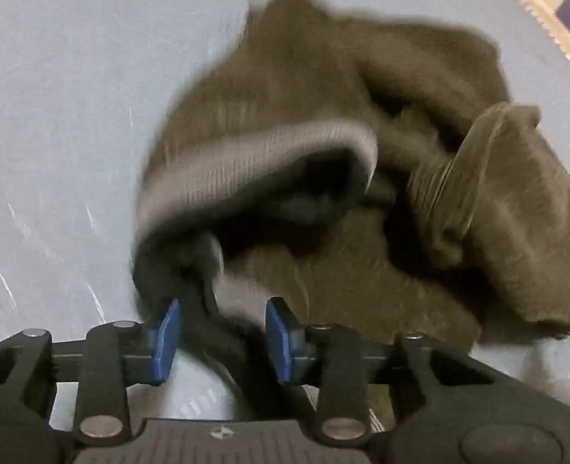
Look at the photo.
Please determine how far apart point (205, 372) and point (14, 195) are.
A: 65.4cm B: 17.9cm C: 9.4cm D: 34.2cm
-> B
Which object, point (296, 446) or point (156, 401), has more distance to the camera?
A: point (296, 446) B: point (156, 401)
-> B
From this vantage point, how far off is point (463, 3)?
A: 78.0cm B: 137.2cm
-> A
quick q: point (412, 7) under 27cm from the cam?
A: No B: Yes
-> A
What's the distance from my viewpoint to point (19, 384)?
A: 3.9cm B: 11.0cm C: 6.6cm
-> C
